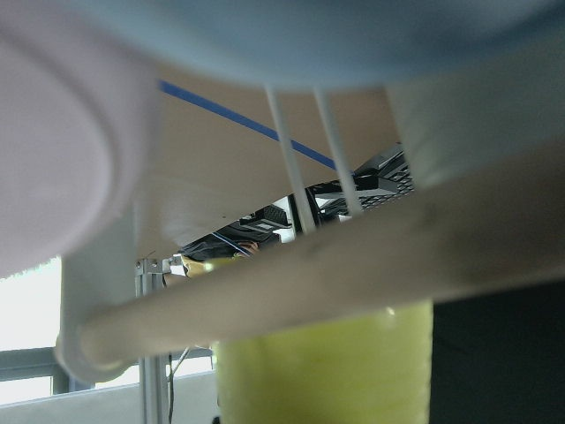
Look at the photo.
Distance, the dowel at (x=310, y=275) to the spot at pixel (x=13, y=248)? Give it in centimeters.
=> About 8.3 cm, straight-line.
What's the depth of the dowel at (x=310, y=275) in this frame? Give it in centimeters.
=> 5.9 cm or so.
Which is the more distant of the spot at pixel (x=527, y=102) and the spot at pixel (x=242, y=402)?
=> That would be the spot at pixel (x=242, y=402).
Report the depth value at the spot at pixel (x=70, y=65). Give it in centimeters.
=> The camera is 11.2 cm from the spot at pixel (x=70, y=65).
